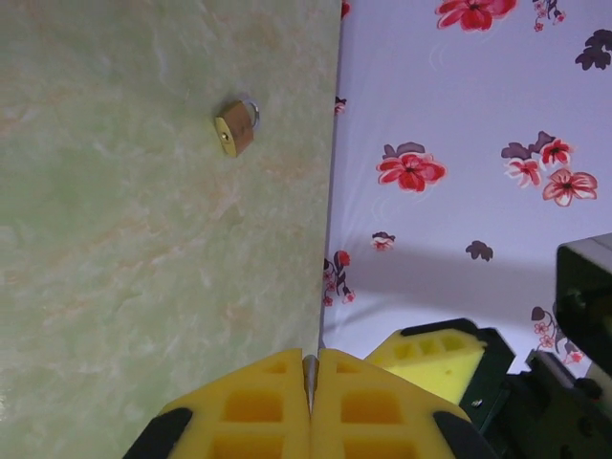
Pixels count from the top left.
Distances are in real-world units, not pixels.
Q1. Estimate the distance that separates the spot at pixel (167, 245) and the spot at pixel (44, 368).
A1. 13.3 cm

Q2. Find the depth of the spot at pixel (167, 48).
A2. 32.5 cm

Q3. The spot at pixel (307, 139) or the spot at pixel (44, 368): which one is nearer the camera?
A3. the spot at pixel (44, 368)

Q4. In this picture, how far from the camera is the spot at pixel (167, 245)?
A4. 34.9 cm

